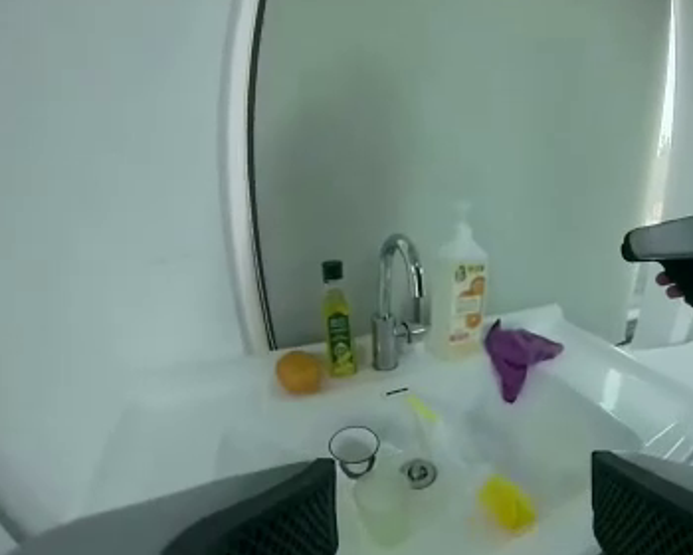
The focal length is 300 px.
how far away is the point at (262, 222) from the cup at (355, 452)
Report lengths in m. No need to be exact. roughly 0.45 meters
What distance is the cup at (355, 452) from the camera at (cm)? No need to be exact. 43 centimeters, roughly.
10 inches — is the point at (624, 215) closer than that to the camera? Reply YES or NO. NO
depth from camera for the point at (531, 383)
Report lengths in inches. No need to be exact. The depth is 20 inches.
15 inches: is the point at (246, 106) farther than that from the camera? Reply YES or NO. YES
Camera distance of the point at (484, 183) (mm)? Roughly 635 millimeters from the viewpoint.
